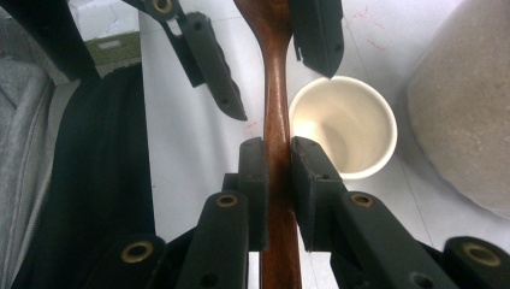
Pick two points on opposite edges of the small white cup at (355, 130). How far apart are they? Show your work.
Real size ≈ 6.2 cm
Edges: (304, 87), (388, 159)
Apparent size = √((388 − 304)² + (159 − 87)²) = 111 px
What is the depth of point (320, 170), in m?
0.08
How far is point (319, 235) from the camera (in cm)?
7.6
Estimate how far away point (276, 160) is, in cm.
9.4
